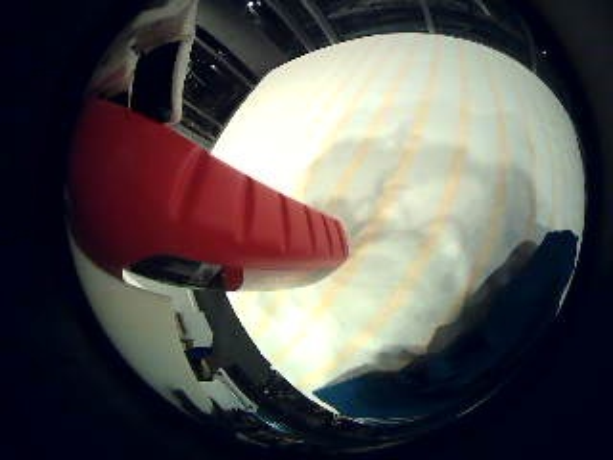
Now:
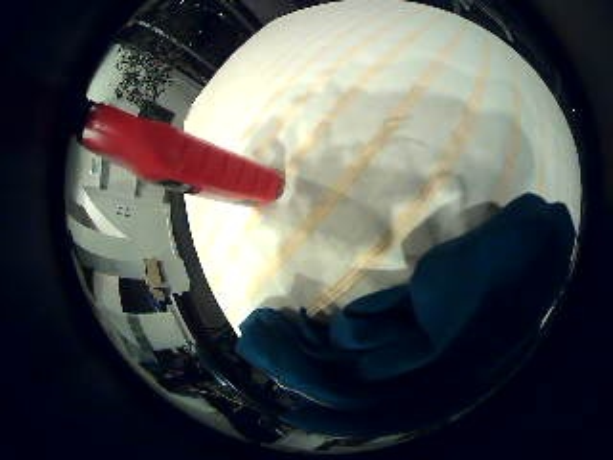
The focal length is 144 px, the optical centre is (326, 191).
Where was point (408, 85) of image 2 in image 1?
[448, 153]
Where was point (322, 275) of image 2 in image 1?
[407, 340]
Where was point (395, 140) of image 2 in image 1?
[452, 218]
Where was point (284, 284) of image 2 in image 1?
[369, 356]
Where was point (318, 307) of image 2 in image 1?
[405, 363]
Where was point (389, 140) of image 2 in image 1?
[448, 219]
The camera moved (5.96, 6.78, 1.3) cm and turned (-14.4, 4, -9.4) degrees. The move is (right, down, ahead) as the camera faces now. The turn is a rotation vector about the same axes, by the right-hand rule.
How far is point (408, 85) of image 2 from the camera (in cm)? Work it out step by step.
Match in image 1: (448, 153)
Lens distortion: too large to triangulate
Estimated depth ≈ 13.4 cm
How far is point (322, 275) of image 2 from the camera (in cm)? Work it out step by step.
Match in image 1: (407, 340)
Lens distortion: too large to triangulate
Estimated depth ≈ 12.7 cm
